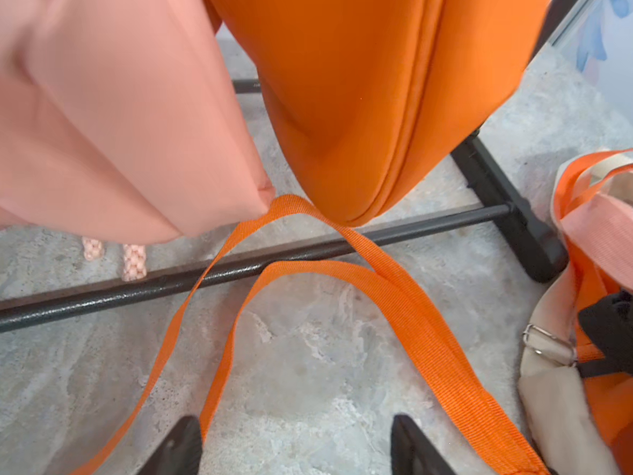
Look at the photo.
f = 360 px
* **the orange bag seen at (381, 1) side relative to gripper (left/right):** right
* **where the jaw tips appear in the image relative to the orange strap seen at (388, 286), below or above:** below
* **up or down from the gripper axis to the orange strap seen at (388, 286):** down
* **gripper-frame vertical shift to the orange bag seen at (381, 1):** up: 9.4 cm
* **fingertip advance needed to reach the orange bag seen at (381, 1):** 4.9 cm
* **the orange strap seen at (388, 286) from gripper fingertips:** 18.8 cm
